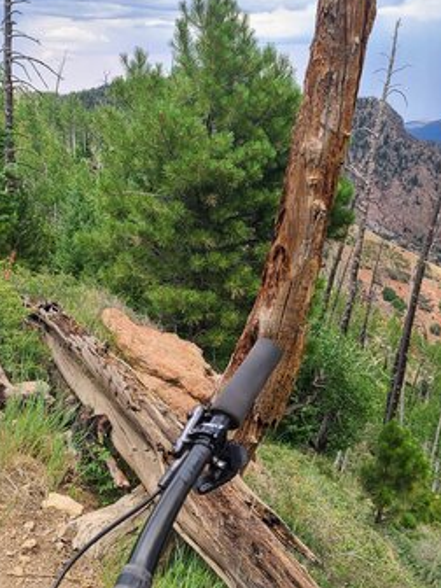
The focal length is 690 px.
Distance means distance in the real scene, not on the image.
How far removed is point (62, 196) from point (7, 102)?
1252 centimetres

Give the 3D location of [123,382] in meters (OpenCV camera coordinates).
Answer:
(-0.86, 0.79, 6.07)

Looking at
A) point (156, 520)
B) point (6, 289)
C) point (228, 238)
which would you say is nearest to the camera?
point (156, 520)

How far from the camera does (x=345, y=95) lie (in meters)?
5.26

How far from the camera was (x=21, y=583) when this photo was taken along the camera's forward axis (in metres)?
4.28

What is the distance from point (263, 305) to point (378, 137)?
2530 cm

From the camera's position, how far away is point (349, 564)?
20.8 ft

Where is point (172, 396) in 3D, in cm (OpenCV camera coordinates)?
(-64, 135, 903)

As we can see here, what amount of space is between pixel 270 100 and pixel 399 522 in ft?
44.1

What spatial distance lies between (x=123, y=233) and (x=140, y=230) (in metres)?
0.72

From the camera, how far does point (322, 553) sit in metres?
6.26

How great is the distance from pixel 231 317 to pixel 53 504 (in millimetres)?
10333

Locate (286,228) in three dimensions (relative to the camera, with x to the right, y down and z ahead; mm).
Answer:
(492, -492, 5415)

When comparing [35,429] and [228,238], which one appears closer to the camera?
[35,429]

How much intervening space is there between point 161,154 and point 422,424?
137ft

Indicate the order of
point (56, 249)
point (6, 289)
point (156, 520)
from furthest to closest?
point (56, 249) → point (6, 289) → point (156, 520)

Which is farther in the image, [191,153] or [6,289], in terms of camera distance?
[191,153]

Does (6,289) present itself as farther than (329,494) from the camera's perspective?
No

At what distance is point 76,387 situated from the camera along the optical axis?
22.4 feet

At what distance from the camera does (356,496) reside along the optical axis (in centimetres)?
1795

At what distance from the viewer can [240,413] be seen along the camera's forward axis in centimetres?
154

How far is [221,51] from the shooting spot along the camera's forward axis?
616 inches

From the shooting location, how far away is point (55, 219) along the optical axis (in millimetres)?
30144
